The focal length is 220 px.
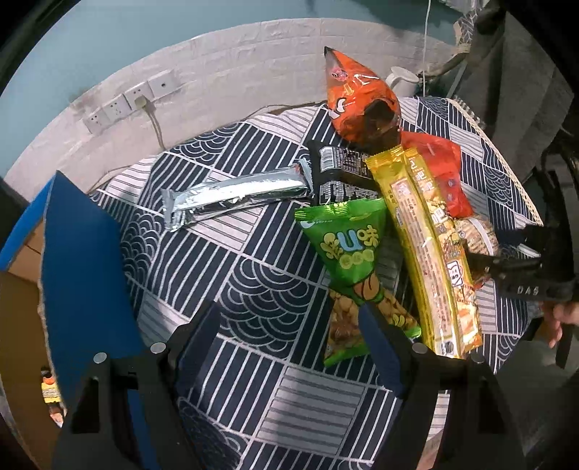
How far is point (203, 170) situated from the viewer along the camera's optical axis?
0.221 metres

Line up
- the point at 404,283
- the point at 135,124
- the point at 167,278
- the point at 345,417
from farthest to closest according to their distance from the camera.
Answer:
1. the point at 135,124
2. the point at 404,283
3. the point at 167,278
4. the point at 345,417

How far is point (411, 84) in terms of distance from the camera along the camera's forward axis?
575mm

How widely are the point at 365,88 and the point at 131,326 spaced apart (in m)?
0.339

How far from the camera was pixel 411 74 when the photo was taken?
581mm

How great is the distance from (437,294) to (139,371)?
7.35 inches

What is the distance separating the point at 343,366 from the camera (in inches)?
6.40

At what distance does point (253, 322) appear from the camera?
0.561 ft

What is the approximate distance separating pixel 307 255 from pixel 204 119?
2.351 ft

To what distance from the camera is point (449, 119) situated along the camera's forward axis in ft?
0.952

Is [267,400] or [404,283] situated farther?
[404,283]

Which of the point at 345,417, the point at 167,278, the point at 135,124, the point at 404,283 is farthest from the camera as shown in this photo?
the point at 135,124

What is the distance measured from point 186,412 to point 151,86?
0.767 metres

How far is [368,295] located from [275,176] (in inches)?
5.19

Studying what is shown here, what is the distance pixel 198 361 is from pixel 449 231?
0.218 meters

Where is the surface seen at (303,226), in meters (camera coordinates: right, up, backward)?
(0.012, 0.014, -0.184)

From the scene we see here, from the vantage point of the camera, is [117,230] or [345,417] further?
[117,230]

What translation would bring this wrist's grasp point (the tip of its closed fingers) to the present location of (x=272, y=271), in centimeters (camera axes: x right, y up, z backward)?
(-1.3, 1.1, -6.2)

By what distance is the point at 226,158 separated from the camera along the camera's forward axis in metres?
0.225

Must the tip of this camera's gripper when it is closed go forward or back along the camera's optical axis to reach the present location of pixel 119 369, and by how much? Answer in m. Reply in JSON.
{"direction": "back", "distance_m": 0.075}

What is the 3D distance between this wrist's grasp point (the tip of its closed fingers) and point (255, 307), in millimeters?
56

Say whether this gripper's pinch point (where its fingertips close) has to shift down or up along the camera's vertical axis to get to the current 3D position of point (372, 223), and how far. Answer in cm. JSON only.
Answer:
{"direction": "up", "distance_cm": 5.1}

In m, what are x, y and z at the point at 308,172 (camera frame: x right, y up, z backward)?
(0.020, 0.071, -0.212)

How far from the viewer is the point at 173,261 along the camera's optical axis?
18.1 cm

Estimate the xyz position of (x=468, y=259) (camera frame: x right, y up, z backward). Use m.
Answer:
(0.182, -0.016, -0.170)

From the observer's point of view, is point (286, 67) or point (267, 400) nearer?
point (267, 400)

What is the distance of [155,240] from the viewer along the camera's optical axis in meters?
0.187
